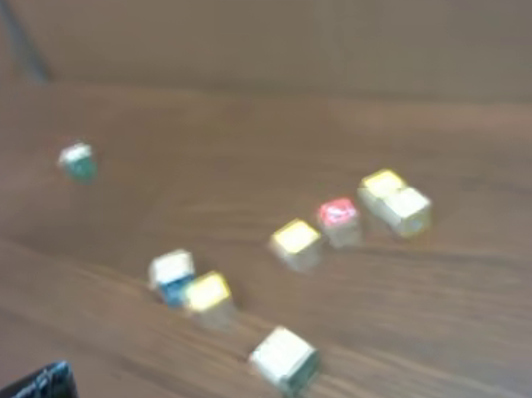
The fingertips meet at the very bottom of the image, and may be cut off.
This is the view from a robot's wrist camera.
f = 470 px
<question>Is 160 millimetres more than the distance from the fingertips to the small wooden block at (209, 299)? Return a boolean.</question>
<answer>False</answer>
